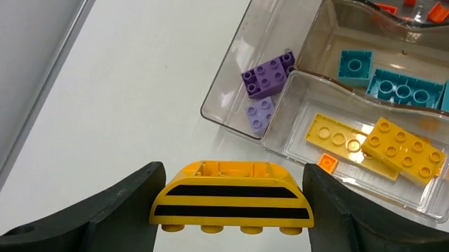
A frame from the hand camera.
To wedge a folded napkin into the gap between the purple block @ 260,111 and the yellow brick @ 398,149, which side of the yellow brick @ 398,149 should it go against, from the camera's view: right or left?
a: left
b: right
a: left
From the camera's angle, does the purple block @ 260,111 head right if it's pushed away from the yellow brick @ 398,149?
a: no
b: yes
a: no
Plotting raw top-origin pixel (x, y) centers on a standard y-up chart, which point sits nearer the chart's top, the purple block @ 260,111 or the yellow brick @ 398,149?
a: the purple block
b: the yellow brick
b: the yellow brick
